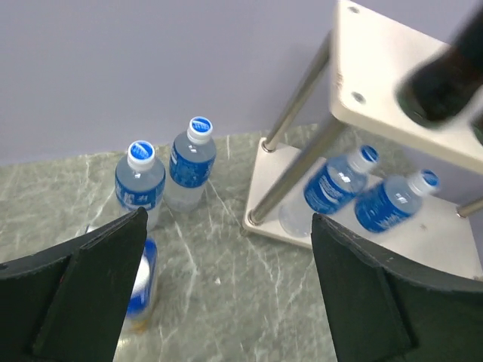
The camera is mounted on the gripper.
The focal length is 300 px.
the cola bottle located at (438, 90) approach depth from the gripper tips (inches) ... 5
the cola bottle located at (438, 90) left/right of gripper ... right
